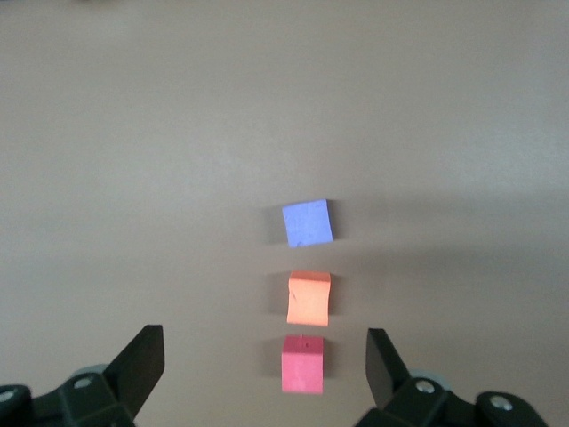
<question>Looking at this photo, what's the depth of the surface at <386, 398>?
A: 2.9 inches B: 4.6 inches</question>
<answer>B: 4.6 inches</answer>
<question>Say how far the surface at <386, 398> is from the surface at <423, 60>.
A: 39.6 inches B: 10.0 inches C: 19.9 inches D: 78.8 inches</question>
<answer>C: 19.9 inches</answer>
<question>When you look at this picture and think about how far things are from the camera, which would you say is nearer, the surface at <72, 364> or the surface at <423, 60>?
A: the surface at <72, 364> B: the surface at <423, 60></question>
<answer>B: the surface at <423, 60></answer>
<question>How far into the scene is the surface at <224, 112>, counting from the camera?
A: 98.8 inches B: 45.5 inches C: 21.0 inches D: 214.5 inches</question>
<answer>C: 21.0 inches</answer>
<question>Estimate the distance between the camera and the surface at <215, 384>.
A: 22.6 inches B: 13.7 inches</question>
<answer>A: 22.6 inches</answer>
<question>need distance the surface at <72, 364> to the surface at <148, 311>
A: 4.2 inches B: 2.6 inches C: 6.9 inches</question>
<answer>C: 6.9 inches</answer>
